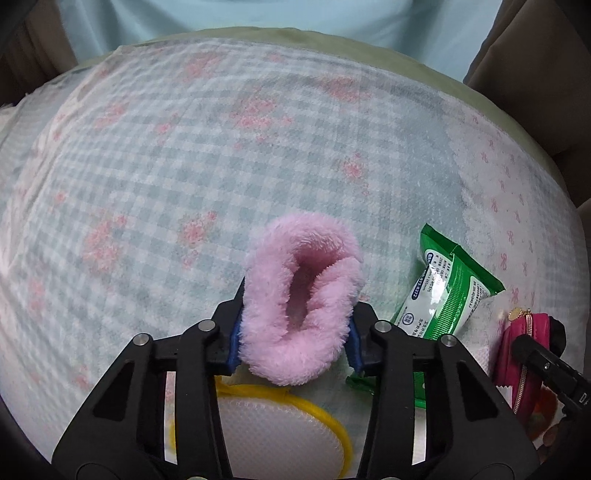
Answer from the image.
How far is the spot at pixel [342, 385] from where the picture was taken? Roughly is fine. 11 cm
Find the distance between the spot at pixel [417, 143] and the camera. Roughly is fine. 18 cm
What's the z-distance of the spot at pixel [230, 111] from the camera? Roughly is fine. 17 cm
how far away is the spot at pixel [184, 119] from the camera in this shot
Roughly is fine. 16 cm
depth from camera for the spot at pixel [125, 145]
Roughly is fine. 15 cm
Is the spot at pixel [217, 189] less than 30 cm away from where the picture was taken? yes
How far does the camera sit from the spot at pixel [321, 151]? Roughly is fine. 16 cm
